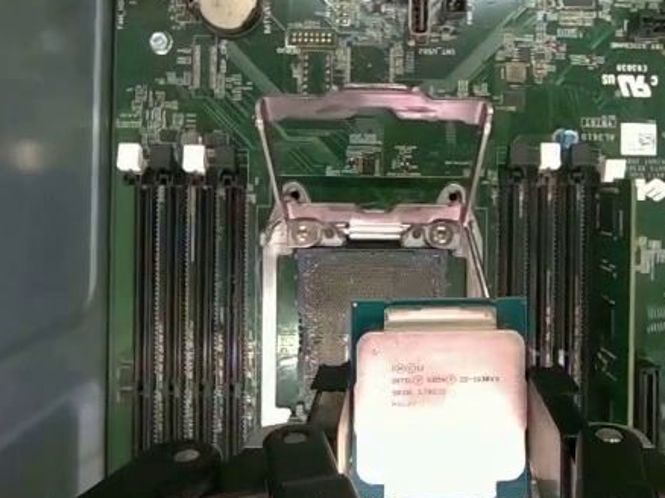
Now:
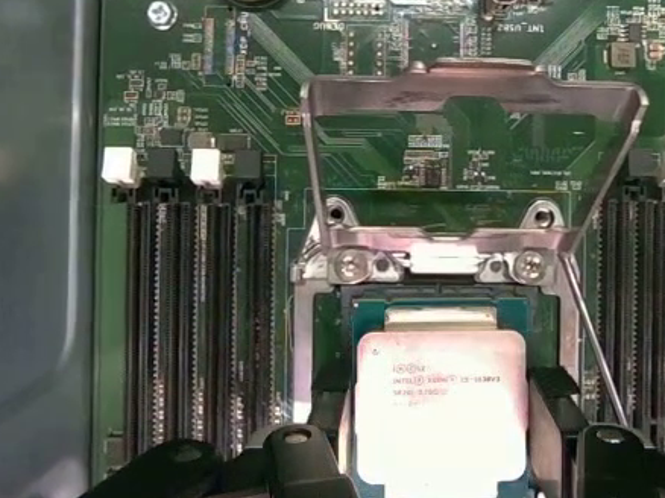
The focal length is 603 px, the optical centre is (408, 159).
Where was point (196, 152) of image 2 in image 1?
[186, 148]
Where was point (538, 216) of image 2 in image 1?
[450, 196]
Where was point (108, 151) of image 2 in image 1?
[121, 146]
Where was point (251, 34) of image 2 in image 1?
[229, 57]
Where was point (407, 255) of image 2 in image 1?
[347, 225]
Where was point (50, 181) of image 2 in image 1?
[78, 169]
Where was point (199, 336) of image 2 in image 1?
[190, 287]
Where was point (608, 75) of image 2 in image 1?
[503, 87]
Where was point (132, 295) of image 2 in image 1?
[139, 256]
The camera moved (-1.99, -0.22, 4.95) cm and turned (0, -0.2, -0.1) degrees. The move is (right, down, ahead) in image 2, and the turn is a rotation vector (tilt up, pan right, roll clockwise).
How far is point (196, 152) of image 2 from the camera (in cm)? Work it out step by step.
Match in image 1: (186, 148)
Lens distortion: small
Corrected for the turn = (186, 148) rotated by (0, 0.2, 0.1) degrees = (188, 148)
Shift in x = 188 - 196 = -8 px, too small to triangulate
Estimated depth: about 14.3 cm
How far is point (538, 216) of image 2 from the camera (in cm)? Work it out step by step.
Match in image 1: (450, 196)
Lens distortion: small
Corrected for the turn = (450, 196) rotated by (0, 0.2, 0.1) degrees = (452, 196)
Shift in x = 452 - 538 = -86 px
Pixels from centre = 452 - 408 = 44 px
Depth = (focal length * move right - pixels from centre * move ahead) / shift = (603 * (-1.99) - 44 * 4.95) / (-86) = (-1199.97 - 217.8) / (-86) = -1417.77 / (-86) = 16.5 cm
